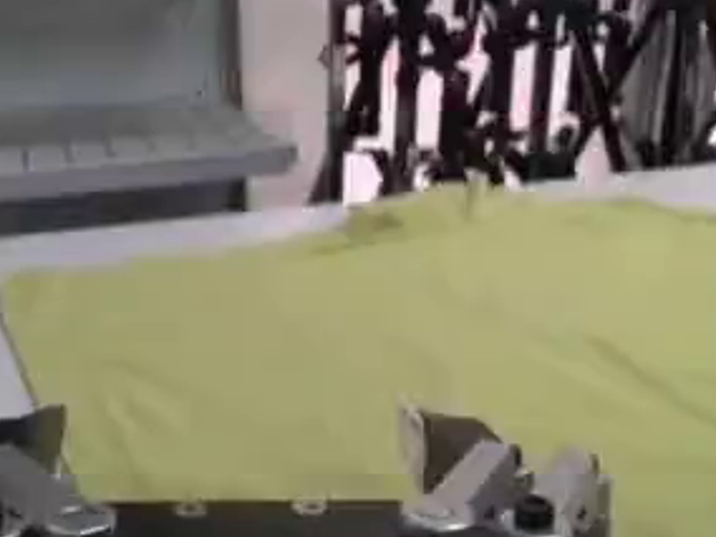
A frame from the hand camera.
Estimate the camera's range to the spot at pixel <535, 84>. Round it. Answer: Approximately 144 centimeters.
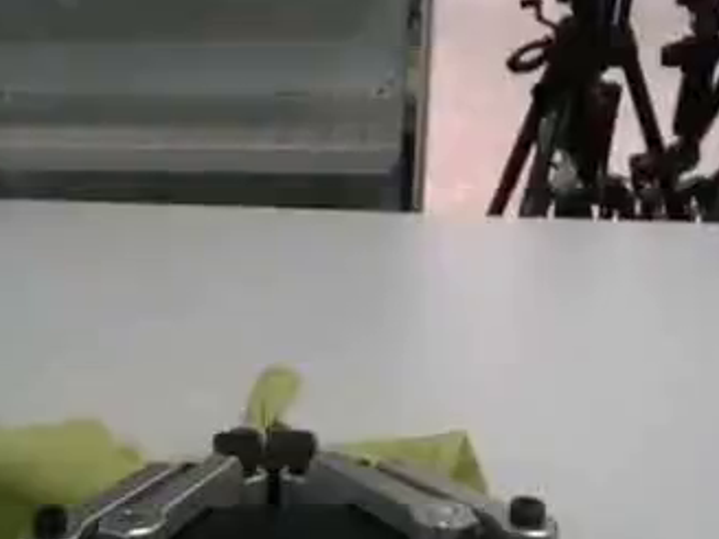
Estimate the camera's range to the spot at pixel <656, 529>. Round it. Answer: Approximately 28 centimeters.
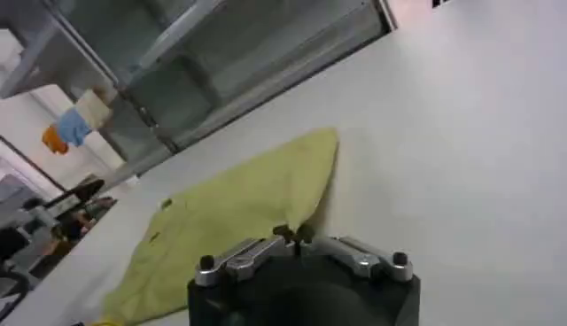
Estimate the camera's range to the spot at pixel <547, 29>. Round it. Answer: Approximately 26 centimeters.
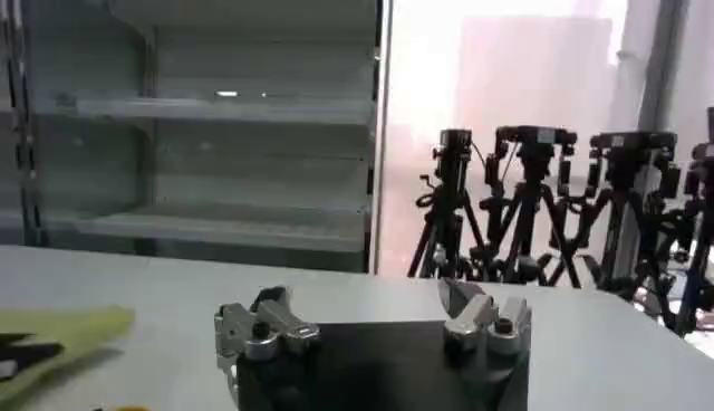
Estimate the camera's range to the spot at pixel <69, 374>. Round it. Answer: Approximately 33 centimeters.
